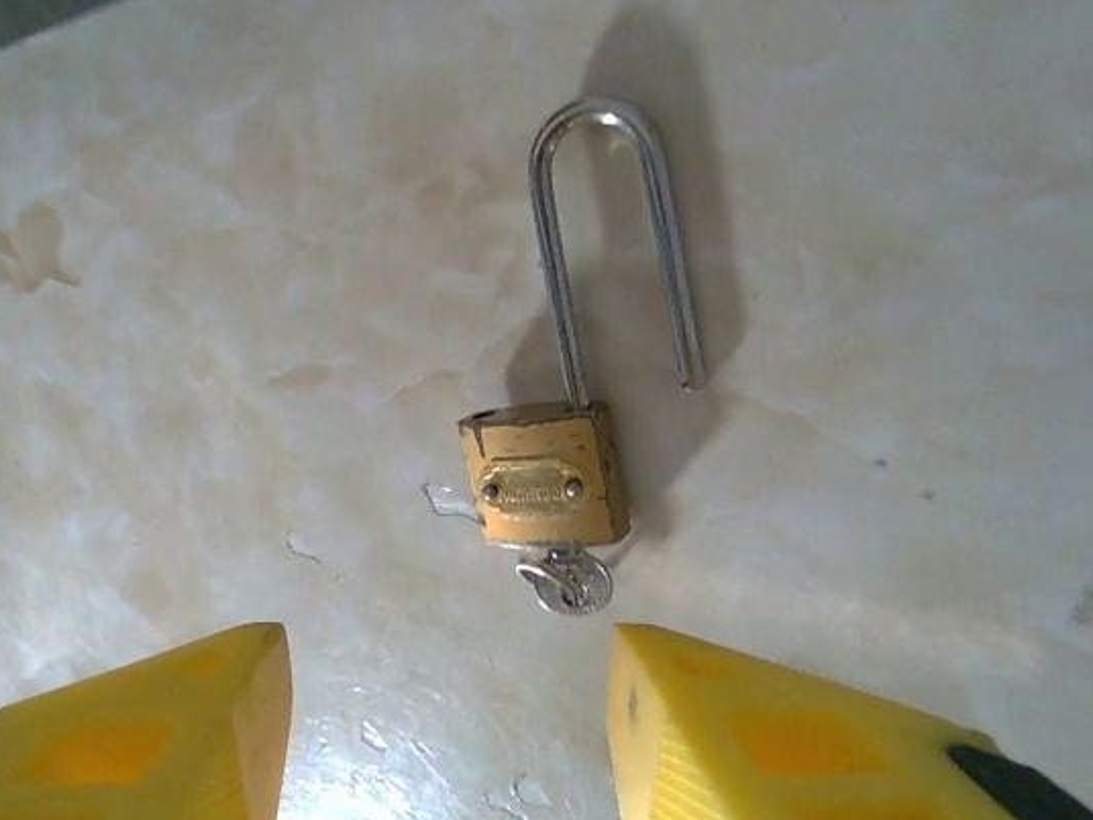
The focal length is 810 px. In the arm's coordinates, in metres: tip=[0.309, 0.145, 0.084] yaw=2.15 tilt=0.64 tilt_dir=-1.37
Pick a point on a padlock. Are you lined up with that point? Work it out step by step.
Padlock: at (539, 459)
Where the gripper would land if lowered vertically: (660, 478)
Gap right in the image ≈ -0.019 m
Gap up in the image ≈ 0.004 m
Image right, in the arm's axes = (cos(yaw), sin(yaw)) = (cos(2.15), sin(2.15)) = (-0.547, 0.837)
Image up, in the arm's axes = (-sin(yaw), cos(yaw)) = (-0.837, -0.547)
Move = gap right · image right + gap up · image up = -0.019 · (-0.547, 0.837) + 0.004 · (-0.837, -0.547) = (0.007, -0.018) m
Goal = tip + move = (0.309, 0.145) + (0.007, -0.018) = (0.316, 0.127) m
Length of the move = √(0.007² + (-0.018)²) = 0.019 m
Lined up (within 0.02 m)? 0.019 < 0.02, so yes
